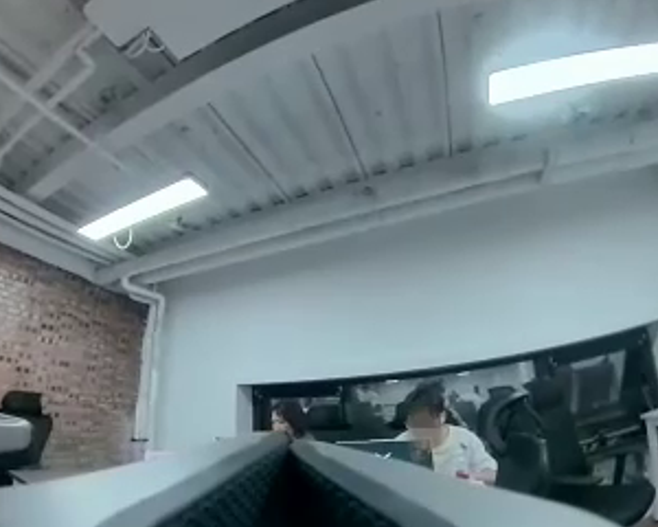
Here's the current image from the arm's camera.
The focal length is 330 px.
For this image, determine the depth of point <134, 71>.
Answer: 144 cm
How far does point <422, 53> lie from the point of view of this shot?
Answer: 163 cm
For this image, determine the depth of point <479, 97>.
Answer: 191 cm
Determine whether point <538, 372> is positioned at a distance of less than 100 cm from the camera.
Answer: no
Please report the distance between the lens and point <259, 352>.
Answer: 269 cm
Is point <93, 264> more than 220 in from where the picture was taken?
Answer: no
